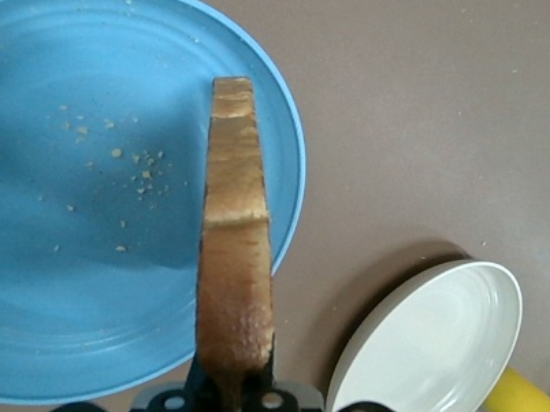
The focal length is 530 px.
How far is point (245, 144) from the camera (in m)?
0.18
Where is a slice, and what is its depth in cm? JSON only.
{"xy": [237, 236], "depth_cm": 14.0}
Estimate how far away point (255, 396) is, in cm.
12.1
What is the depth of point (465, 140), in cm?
37.0
